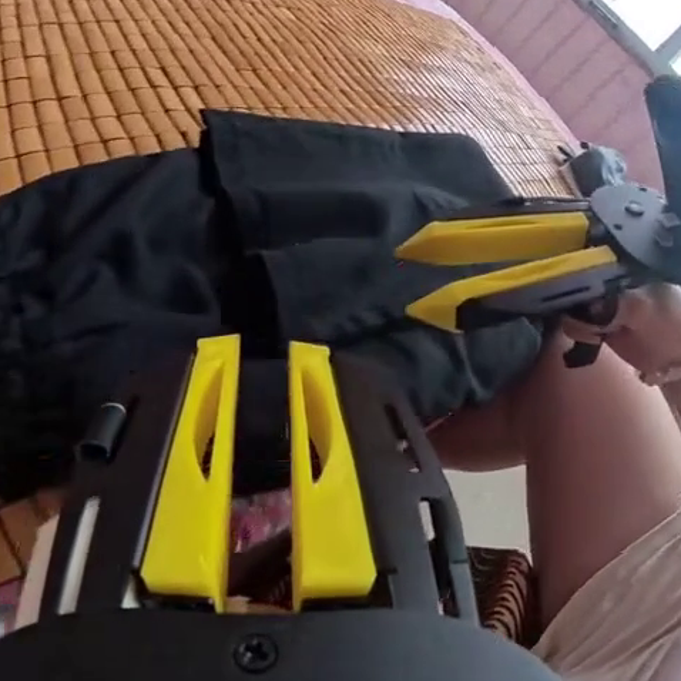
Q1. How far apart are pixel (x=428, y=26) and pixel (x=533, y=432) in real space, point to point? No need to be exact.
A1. 1167 mm

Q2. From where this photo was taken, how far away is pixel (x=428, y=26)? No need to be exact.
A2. 992 mm

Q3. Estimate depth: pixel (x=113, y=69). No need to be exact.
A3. 355 mm

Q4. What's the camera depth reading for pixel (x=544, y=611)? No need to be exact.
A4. 354 mm

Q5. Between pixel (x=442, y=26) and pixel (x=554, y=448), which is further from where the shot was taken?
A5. pixel (x=442, y=26)

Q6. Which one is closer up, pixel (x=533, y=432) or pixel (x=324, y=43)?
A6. pixel (x=533, y=432)

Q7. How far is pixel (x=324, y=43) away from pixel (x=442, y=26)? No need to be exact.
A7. 775 mm

